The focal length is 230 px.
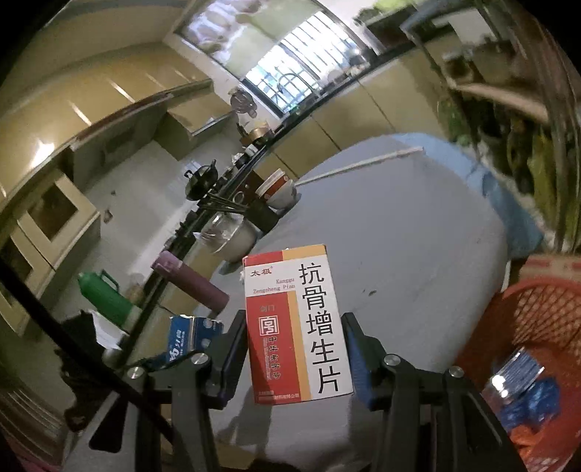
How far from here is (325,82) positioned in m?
1.344

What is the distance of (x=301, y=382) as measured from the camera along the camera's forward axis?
0.084 metres

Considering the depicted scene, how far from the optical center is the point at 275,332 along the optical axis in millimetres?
100

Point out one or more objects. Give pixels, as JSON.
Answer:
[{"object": "red basket", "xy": [536, 328]}]

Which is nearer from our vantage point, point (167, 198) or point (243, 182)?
point (243, 182)

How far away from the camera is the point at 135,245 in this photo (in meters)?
1.212

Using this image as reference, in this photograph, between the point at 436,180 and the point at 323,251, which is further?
the point at 436,180

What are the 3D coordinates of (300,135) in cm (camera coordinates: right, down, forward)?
(7.4, -74.3, 156.2)

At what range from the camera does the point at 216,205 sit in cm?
69.3

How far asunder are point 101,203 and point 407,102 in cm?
210.8

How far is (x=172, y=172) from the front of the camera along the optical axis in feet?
5.329

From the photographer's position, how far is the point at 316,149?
5.238ft

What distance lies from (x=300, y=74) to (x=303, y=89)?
17.2cm

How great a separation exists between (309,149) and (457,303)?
1.613m

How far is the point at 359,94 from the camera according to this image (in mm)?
1236

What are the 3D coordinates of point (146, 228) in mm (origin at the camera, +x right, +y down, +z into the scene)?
(-972, -70, 1316)

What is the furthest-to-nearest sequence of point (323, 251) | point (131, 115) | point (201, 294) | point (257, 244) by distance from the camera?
1. point (131, 115)
2. point (257, 244)
3. point (201, 294)
4. point (323, 251)

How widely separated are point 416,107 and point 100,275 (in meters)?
2.001
